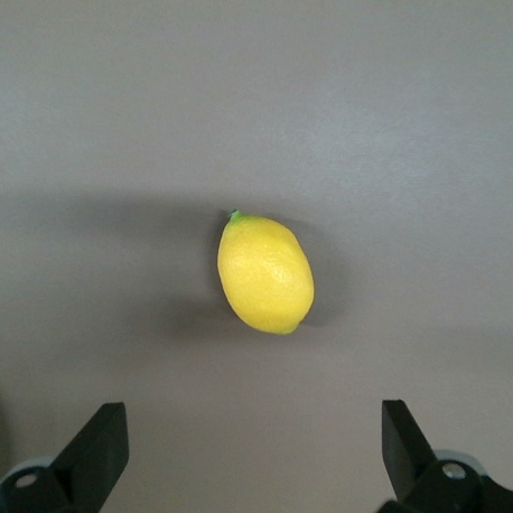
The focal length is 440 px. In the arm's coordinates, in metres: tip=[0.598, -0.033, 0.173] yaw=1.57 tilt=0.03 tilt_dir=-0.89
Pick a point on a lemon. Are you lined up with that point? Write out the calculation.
Lemon: pixel (264, 270)
Where the gripper would land: (270, 316)
Gap right in the image ≈ -0.003 m
Gap up in the image ≈ 0.030 m
Image right, in the arm's axes = (cos(yaw), sin(yaw)) = (cos(1.57), sin(1.57)) = (0.001, 1.000)
Image up, in the arm's axes = (-sin(yaw), cos(yaw)) = (-1.000, 0.001)
Move = gap right × image right + gap up × image up = -0.003 × (0.001, 1.000) + 0.030 × (-1.000, 0.001) = (-0.030, -0.003) m
Goal = tip + move = (0.598, -0.033) + (-0.030, -0.003) = (0.568, -0.036) m
Distance to move = √((-0.030)² + (-0.003)²) = 0.030 m
Lined up (within 0.02 m)? 0.030 ≥ 0.02, so no
